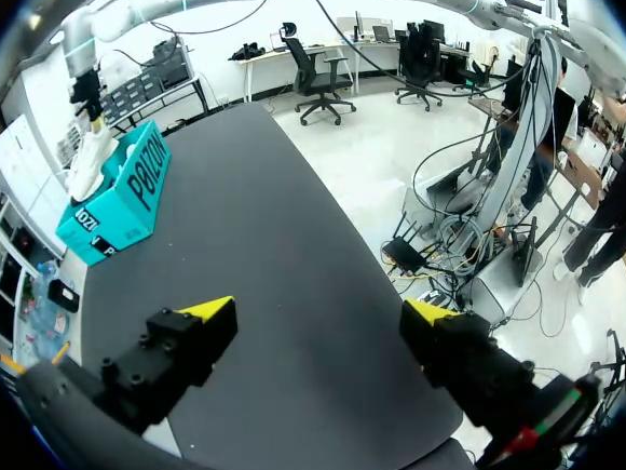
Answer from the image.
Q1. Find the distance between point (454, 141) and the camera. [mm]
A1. 1817 mm

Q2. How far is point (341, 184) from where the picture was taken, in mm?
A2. 1564 mm

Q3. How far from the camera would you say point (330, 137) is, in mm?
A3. 1956 mm

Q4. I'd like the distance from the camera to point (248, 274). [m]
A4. 0.361 m

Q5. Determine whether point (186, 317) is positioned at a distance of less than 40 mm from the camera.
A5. No

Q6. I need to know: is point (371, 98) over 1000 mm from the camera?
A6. Yes

